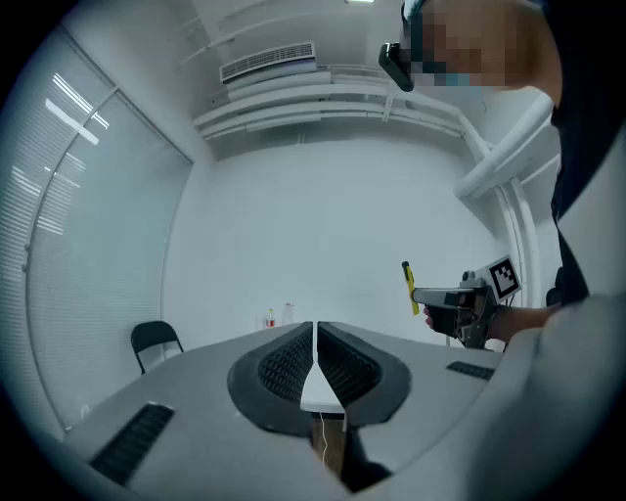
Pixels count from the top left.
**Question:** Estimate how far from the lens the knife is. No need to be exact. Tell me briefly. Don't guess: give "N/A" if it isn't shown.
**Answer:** Estimated at 25 cm.

